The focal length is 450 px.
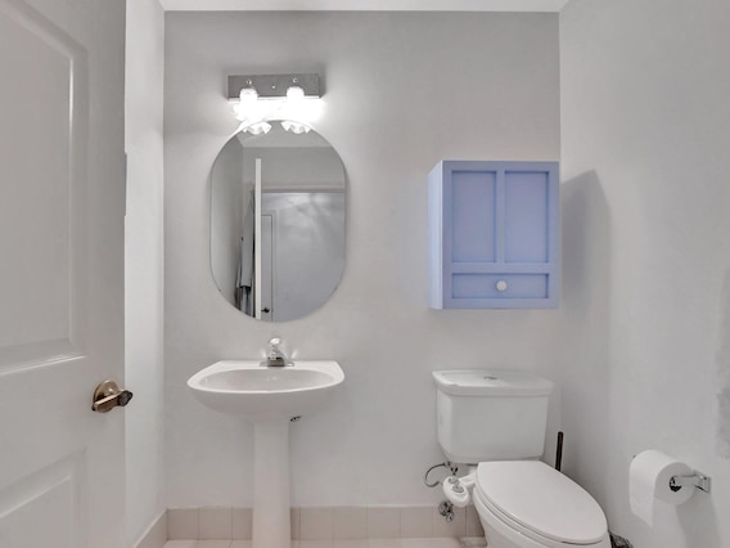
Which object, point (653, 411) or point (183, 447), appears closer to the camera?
point (653, 411)

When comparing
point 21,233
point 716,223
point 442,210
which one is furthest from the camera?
point 442,210

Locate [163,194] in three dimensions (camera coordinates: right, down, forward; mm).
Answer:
(-927, -364, 2053)

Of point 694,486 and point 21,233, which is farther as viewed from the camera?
point 694,486

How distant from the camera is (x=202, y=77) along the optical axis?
2.06m

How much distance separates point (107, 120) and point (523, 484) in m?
1.68

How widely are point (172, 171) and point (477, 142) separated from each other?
1.41 m

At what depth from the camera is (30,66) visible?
2.33 feet

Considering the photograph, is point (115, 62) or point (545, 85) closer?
point (115, 62)

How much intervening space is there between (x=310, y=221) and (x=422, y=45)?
0.97 m

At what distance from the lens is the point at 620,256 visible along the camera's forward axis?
1734 millimetres

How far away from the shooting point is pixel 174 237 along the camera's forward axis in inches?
81.0

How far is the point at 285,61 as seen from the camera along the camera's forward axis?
2.08m

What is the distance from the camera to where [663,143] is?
4.95 ft

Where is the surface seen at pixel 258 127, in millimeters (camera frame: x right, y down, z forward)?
(-489, -670, 2066)

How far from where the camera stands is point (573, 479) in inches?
78.9

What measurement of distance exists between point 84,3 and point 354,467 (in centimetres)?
193

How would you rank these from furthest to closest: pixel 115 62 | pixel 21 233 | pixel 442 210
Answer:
pixel 442 210
pixel 115 62
pixel 21 233

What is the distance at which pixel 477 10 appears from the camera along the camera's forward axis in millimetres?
2109

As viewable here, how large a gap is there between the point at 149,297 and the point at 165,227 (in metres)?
0.36

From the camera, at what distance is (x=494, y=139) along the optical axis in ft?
6.97

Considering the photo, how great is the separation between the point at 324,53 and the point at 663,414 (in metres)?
1.96

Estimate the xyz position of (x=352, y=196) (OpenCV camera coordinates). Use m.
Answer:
(-0.06, -0.36, 2.10)
